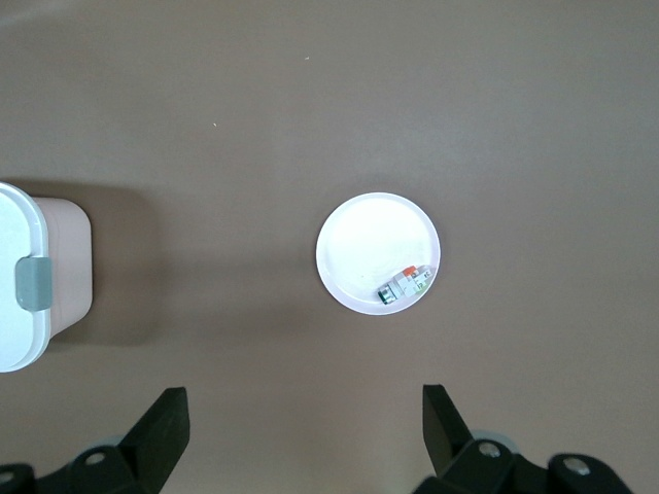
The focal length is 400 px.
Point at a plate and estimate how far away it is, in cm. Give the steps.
Position in the image: (378, 234)
Edges: (316, 253), (440, 253)
Size in the image = 440 - 316 = 124 px
Physical size ~ 18.6 cm
Depth = focal length * physical size / size in the image = 400 * 18.6 / 124 = 60.0 cm
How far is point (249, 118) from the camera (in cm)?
59.4
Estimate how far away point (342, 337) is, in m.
0.63
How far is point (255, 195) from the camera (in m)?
0.61
